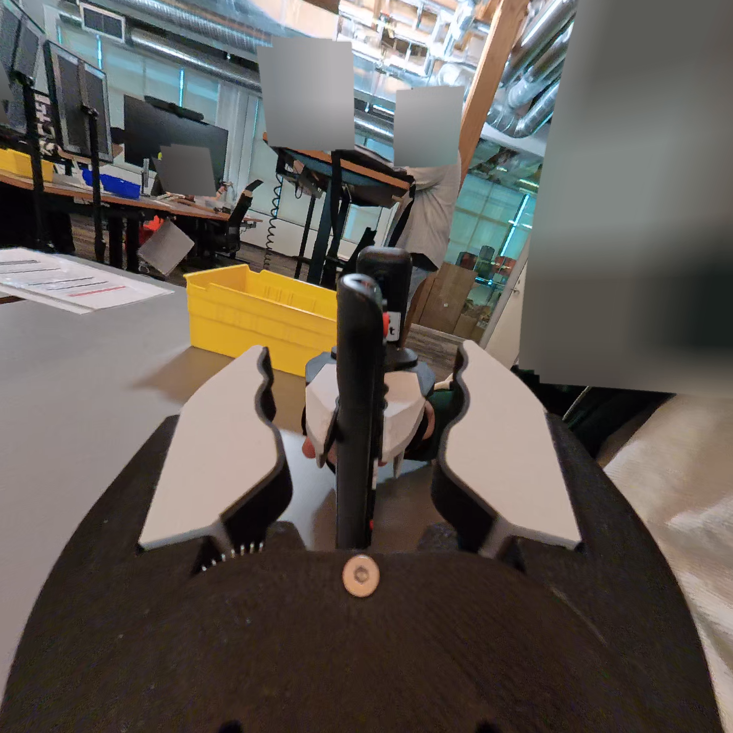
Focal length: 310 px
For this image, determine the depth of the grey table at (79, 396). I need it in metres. 0.293 m from the camera.
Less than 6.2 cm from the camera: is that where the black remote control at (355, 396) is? No
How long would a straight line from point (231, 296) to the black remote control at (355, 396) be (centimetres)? Roughly 33.9 cm in a straight line.
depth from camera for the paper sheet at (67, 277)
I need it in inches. Roughly 21.3 in from the viewpoint.
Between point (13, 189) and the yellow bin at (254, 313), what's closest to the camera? The yellow bin at (254, 313) is nearer the lens.
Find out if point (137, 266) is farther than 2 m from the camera Yes
